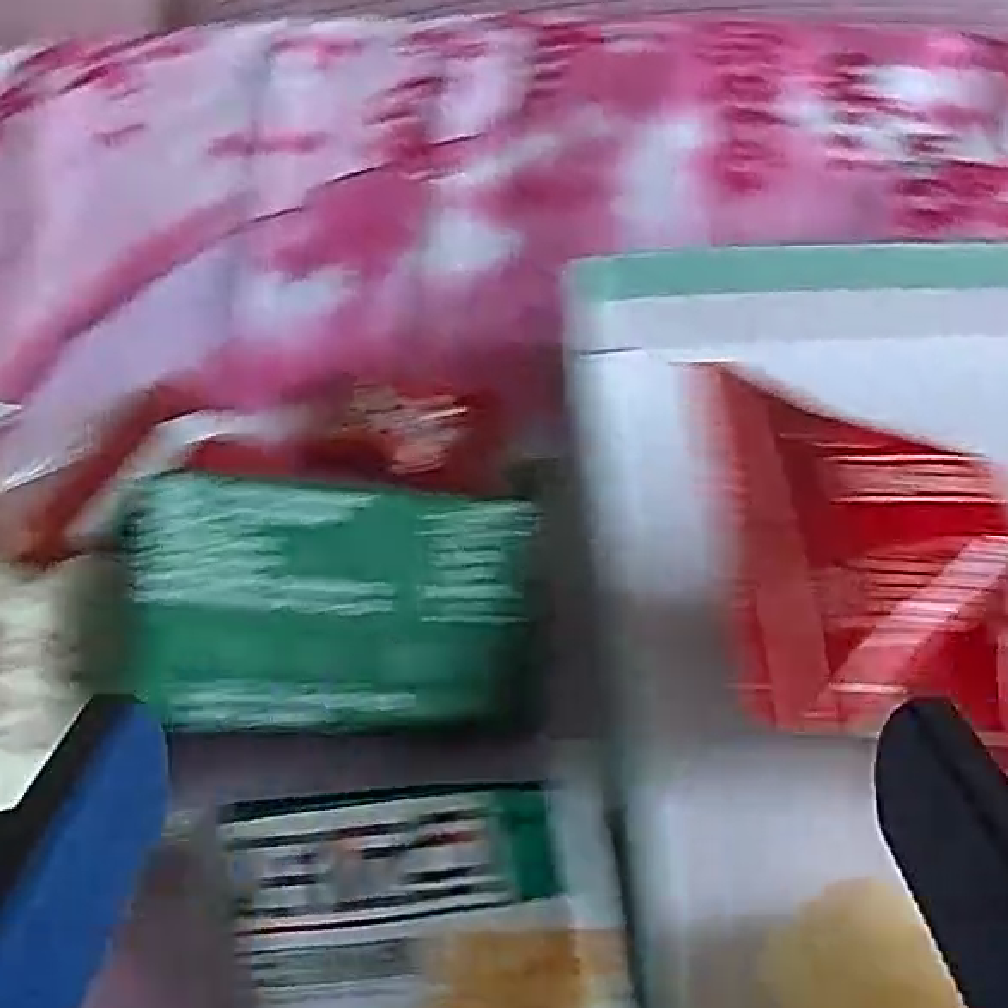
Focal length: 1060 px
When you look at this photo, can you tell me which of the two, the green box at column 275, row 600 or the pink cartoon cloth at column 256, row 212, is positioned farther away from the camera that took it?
The pink cartoon cloth
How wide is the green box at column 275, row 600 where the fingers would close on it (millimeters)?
Roughly 41 mm
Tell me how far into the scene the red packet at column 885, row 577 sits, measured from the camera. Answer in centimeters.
Roughly 16 cm
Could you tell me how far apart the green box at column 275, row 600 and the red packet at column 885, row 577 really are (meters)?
Roughly 0.10 m
